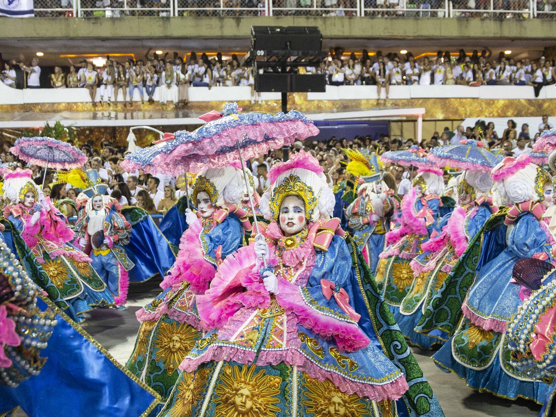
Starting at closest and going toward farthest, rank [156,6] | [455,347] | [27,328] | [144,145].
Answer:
[27,328] → [455,347] → [144,145] → [156,6]

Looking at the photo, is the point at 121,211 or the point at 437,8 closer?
the point at 121,211

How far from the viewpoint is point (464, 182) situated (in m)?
8.37

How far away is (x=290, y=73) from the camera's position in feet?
36.7

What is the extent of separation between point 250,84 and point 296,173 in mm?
15415

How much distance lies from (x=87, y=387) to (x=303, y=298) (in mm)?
1575

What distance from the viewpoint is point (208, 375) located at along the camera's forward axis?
424cm

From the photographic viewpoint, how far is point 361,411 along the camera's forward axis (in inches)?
162

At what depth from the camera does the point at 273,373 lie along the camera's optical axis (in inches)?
163

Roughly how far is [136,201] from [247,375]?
351 inches

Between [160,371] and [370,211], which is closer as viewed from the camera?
[160,371]

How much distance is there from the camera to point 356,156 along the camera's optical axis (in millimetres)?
11301

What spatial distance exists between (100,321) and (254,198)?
6239mm

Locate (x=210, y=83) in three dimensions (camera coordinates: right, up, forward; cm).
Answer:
(-170, 316, 1974)

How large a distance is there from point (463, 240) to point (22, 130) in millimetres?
14503

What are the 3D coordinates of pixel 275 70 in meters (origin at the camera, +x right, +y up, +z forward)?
(-0.03, 2.23, 12.60)

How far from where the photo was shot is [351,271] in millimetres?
4448

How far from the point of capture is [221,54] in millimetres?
21727

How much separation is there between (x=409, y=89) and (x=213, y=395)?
17.3 meters

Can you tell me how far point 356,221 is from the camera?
9.99 meters

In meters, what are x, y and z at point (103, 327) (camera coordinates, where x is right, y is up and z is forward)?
(-2.19, -1.49, 9.82)

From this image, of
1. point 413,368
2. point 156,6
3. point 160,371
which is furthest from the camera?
point 156,6

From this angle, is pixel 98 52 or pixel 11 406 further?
pixel 98 52
